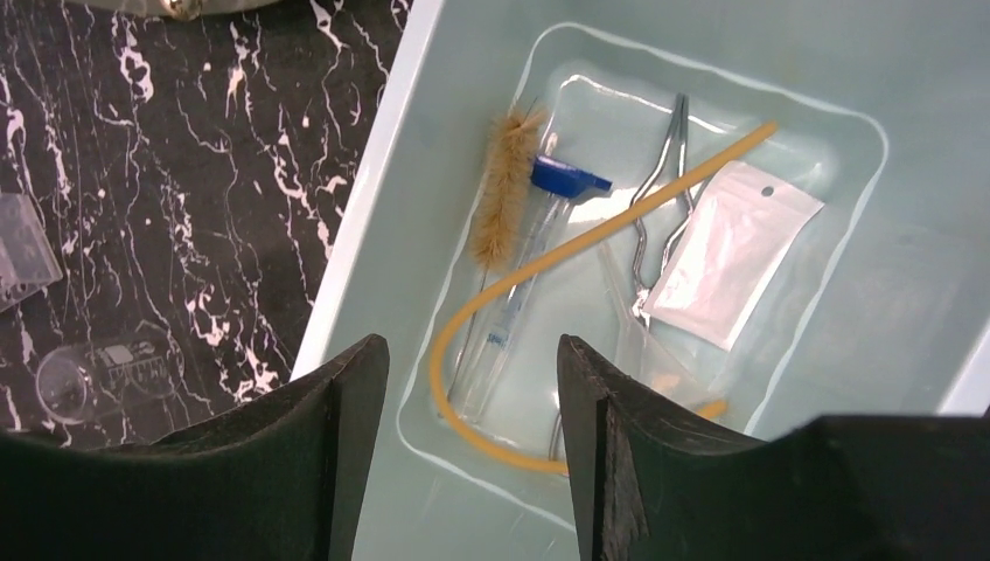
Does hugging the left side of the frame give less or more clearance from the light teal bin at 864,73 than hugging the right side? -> More.
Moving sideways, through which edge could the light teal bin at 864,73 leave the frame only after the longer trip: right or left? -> Left.
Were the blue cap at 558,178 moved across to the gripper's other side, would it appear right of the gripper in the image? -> No.
